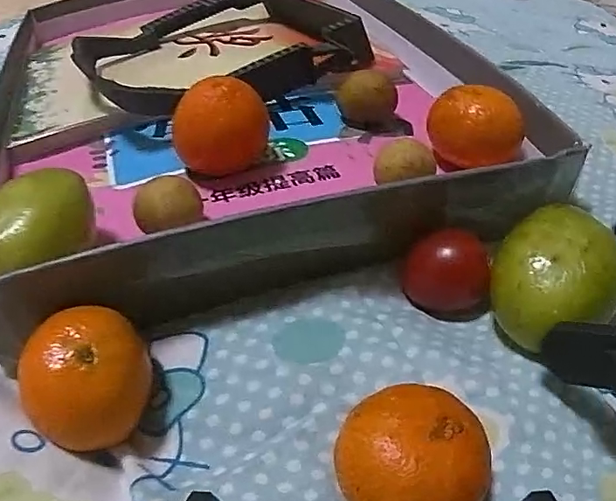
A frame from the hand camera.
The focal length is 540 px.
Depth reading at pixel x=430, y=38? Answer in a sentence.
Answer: The camera sees pixel x=430, y=38 at a depth of 11.2 in.
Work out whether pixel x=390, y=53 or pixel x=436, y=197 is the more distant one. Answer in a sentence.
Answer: From the camera's viewpoint, the farther of pixel x=390, y=53 and pixel x=436, y=197 is pixel x=390, y=53.
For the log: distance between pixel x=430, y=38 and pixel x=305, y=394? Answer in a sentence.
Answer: The estimated distance from pixel x=305, y=394 to pixel x=430, y=38 is 8.9 in.
